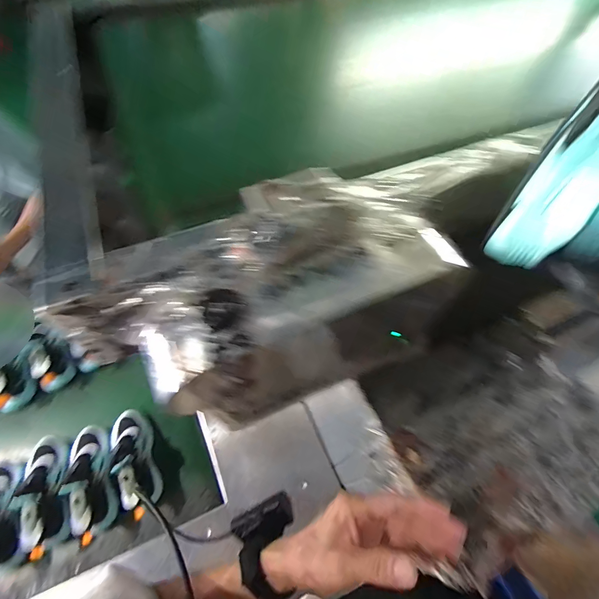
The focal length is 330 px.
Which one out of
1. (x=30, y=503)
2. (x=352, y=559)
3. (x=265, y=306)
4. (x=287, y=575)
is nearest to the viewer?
(x=265, y=306)

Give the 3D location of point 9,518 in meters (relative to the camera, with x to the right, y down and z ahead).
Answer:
(-0.568, 0.429, 0.656)

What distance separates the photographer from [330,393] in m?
0.797

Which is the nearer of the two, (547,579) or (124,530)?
(124,530)

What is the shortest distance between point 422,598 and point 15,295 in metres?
1.764

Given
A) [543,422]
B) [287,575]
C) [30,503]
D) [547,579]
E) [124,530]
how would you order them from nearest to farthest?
[287,575] → [543,422] → [30,503] → [124,530] → [547,579]

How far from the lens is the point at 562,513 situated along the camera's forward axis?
1.246ft

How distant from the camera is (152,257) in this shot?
25.1 cm

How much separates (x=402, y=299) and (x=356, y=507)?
0.729 ft

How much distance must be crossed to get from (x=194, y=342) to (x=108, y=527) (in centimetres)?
72.3

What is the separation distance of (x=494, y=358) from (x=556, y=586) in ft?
3.134

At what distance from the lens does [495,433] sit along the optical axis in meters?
0.417

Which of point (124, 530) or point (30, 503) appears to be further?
point (124, 530)

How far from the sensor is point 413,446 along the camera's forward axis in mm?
406

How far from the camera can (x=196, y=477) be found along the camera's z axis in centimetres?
75.3

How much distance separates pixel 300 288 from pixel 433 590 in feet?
5.149

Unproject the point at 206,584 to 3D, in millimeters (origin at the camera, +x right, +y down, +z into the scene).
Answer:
(-95, 290, 341)

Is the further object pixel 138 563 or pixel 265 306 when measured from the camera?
pixel 138 563

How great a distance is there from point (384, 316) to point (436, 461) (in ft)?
0.603

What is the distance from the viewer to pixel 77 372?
849 millimetres

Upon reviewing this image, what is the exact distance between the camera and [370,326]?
395 millimetres

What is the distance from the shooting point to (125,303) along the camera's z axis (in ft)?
0.786

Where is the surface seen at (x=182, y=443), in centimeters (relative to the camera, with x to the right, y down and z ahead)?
(-27.1, 33.3, 77.3)
